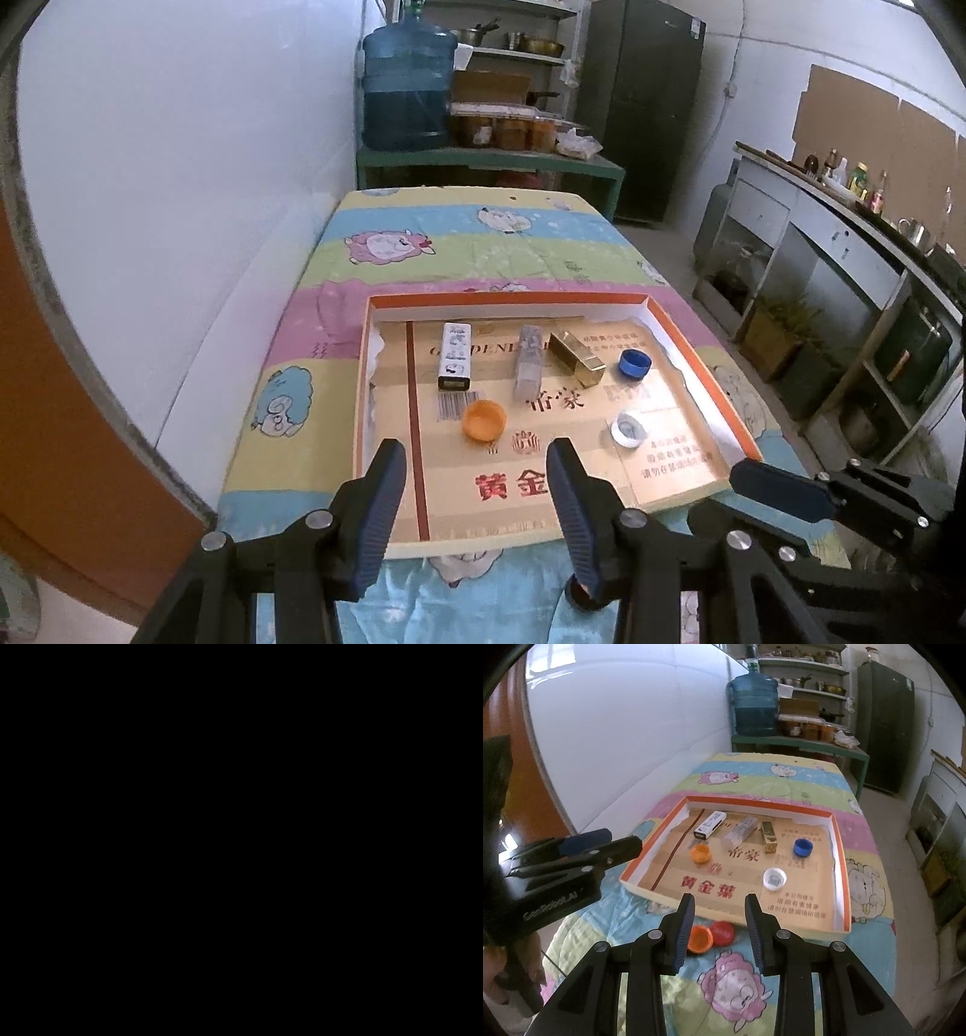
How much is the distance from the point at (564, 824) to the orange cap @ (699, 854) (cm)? My estimate is 23.5 cm.
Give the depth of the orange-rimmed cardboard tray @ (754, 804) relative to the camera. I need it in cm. I'd estimate 34.2 cm.
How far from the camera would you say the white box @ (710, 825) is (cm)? Depth: 32.2 cm.
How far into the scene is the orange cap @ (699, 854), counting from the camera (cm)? 27.8 cm from the camera.
